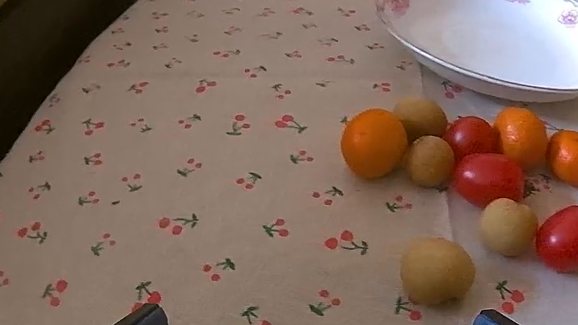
<question>To move the brown fruit located at (428, 160) farther from the frame's centre, would a left or right pan of the camera help? Return JSON.</question>
<answer>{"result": "left"}</answer>
<question>To make space for a caption beside the orange located at (375, 143), away from the red tomato located at (573, 237), should the image be padded on the right or left edge? Return JSON.</question>
<answer>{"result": "left"}</answer>
<question>Suppose a detector swapped the horizontal pixel positions of the brown fruit located at (428, 160) and the red tomato located at (573, 237), with x growing rightward. Would the x-value it gives the brown fruit located at (428, 160) be too small or too large? Return JSON.</question>
<answer>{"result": "too large"}</answer>
<question>Was the camera aimed too far right to have the white flowered plate located at (506, 37) centred? Return JSON.</question>
<answer>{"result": "no"}</answer>
